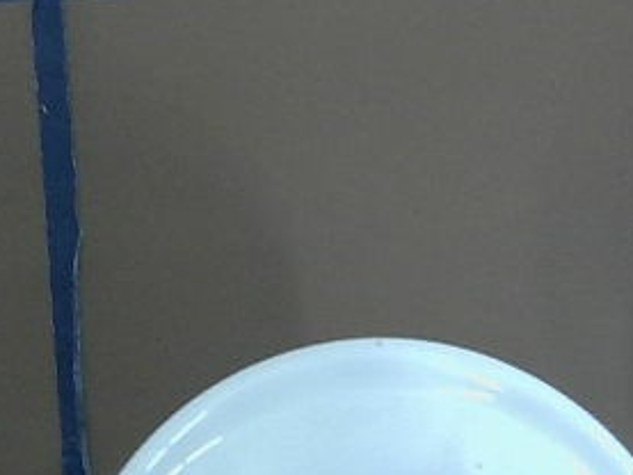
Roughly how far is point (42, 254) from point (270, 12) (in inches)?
4.02

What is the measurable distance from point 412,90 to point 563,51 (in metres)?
0.047

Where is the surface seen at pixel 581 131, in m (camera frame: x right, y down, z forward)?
(0.080, -0.032, 0.321)

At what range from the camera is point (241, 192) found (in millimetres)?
325

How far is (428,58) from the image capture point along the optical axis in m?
0.323

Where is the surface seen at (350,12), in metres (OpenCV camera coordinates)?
(0.011, -0.069, 0.323)

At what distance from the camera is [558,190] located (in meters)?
0.322

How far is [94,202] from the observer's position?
326mm

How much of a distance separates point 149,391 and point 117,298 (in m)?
0.030

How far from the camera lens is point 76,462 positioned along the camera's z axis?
0.326m

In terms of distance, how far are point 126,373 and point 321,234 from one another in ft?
0.239

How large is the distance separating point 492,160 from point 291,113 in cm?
6.3

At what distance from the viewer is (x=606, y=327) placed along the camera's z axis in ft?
1.057

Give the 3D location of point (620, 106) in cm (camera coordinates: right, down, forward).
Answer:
(9.2, -4.0, 32.1)

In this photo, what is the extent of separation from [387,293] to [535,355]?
4.8cm

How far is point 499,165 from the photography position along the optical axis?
32.2 cm

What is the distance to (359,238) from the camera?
32.4 cm

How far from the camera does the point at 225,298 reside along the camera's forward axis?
325 mm
